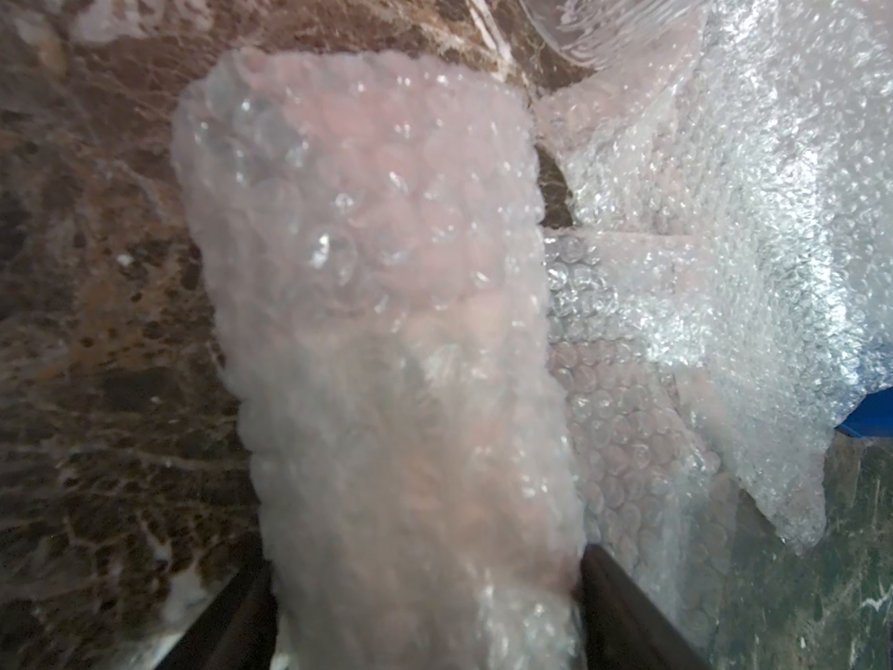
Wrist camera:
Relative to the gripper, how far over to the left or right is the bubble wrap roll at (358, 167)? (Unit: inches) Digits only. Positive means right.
-0.4
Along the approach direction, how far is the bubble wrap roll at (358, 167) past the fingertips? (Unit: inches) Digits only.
0.6
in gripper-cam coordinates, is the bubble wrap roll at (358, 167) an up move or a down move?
up
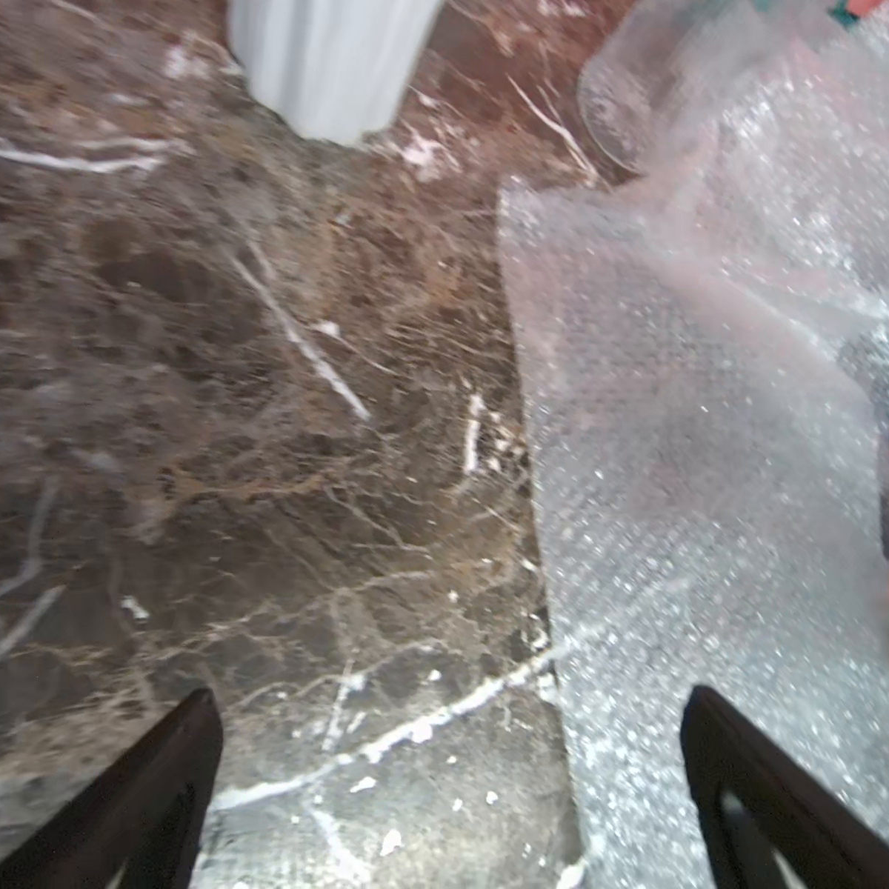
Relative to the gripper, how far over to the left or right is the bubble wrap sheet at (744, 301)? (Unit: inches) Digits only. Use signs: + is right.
8.5
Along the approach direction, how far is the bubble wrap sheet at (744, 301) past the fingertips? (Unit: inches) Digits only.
11.8
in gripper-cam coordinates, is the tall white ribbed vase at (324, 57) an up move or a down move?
up
